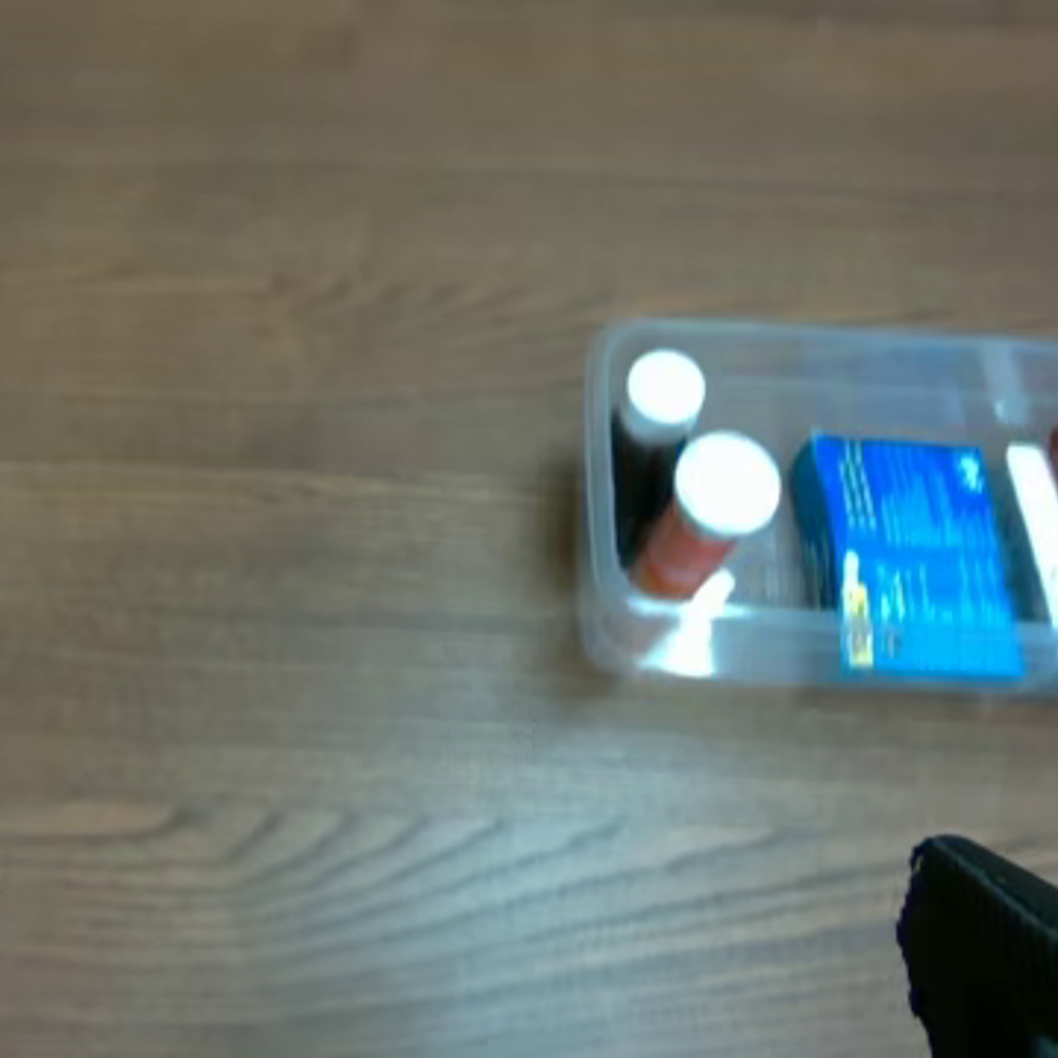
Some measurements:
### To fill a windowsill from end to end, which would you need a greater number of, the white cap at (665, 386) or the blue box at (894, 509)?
the white cap

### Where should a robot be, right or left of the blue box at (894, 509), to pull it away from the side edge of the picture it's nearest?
left

